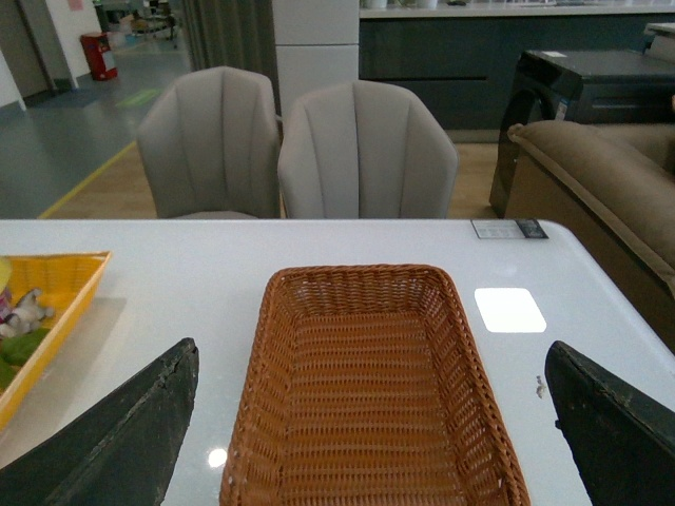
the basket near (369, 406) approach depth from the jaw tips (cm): 24.4
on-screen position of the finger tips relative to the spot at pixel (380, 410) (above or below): above
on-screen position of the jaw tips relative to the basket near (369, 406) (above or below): above
